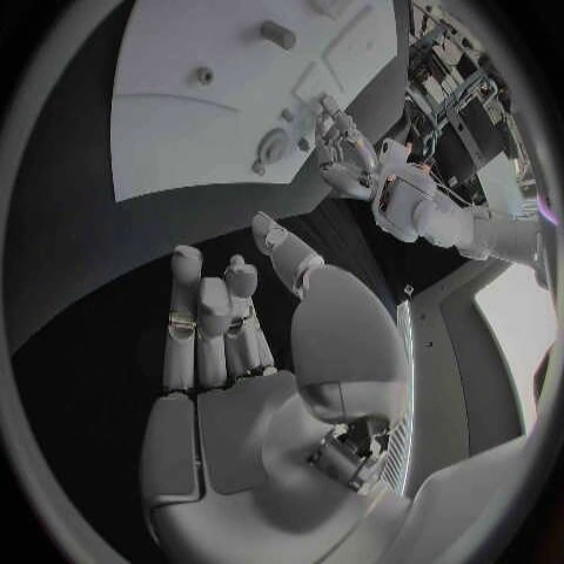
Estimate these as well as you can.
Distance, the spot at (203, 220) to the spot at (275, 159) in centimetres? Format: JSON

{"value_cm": 17.2}

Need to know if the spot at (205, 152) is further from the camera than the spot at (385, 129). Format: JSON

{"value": false}

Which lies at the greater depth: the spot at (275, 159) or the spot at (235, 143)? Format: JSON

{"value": "spot at (275, 159)"}

